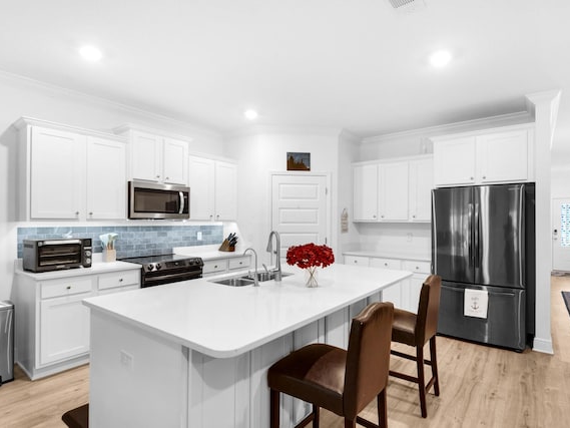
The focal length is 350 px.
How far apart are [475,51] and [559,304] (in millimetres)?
5150

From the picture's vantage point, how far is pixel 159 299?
2.07m

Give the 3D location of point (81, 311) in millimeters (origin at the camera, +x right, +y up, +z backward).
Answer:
(-1869, -893, -3215)

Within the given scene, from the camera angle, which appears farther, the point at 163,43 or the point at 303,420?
the point at 163,43

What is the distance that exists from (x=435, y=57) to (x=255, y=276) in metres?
2.30

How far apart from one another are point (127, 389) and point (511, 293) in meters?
3.74

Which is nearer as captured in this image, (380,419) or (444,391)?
(380,419)

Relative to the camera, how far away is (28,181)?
315cm

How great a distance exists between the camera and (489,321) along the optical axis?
3.80 metres

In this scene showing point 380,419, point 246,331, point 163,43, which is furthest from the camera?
point 163,43

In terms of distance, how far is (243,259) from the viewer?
195 inches

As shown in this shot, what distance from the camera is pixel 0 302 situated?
3097 mm

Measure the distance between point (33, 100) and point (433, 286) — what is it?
4.02 meters

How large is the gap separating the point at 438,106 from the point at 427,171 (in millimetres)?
988

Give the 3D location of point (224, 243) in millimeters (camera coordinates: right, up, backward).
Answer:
(-862, -417, -5012)

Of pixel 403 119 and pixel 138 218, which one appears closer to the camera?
pixel 138 218

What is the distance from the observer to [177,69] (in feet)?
10.5

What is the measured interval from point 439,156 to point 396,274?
206 centimetres

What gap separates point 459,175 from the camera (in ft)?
13.8

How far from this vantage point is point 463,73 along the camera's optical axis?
3.20 meters

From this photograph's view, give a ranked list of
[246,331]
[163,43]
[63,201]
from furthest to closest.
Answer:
[63,201], [163,43], [246,331]

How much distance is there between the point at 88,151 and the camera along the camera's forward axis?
354 cm

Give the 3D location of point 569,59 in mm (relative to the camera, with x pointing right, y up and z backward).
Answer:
(2370, 1285, -2896)
